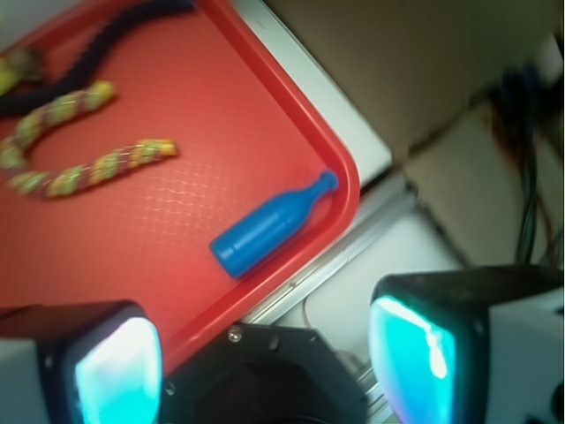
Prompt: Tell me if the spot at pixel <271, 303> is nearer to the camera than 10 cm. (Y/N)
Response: N

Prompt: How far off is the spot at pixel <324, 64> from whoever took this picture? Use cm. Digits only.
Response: 26.0

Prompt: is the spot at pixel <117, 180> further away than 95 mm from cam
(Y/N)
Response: Y

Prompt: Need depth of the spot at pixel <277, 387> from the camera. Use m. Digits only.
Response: 0.209

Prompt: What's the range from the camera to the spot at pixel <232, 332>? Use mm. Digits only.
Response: 212

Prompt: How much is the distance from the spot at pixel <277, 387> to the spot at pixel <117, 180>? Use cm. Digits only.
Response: 19.8

